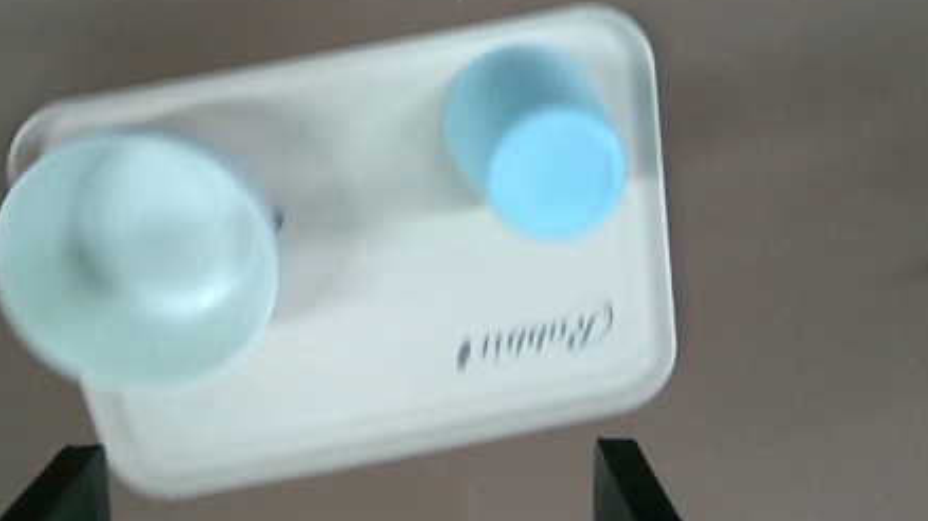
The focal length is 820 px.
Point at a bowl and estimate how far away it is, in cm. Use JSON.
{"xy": [134, 259], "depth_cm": 39.4}
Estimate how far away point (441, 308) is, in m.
0.429
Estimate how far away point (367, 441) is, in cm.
45.0
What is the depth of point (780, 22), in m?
0.396
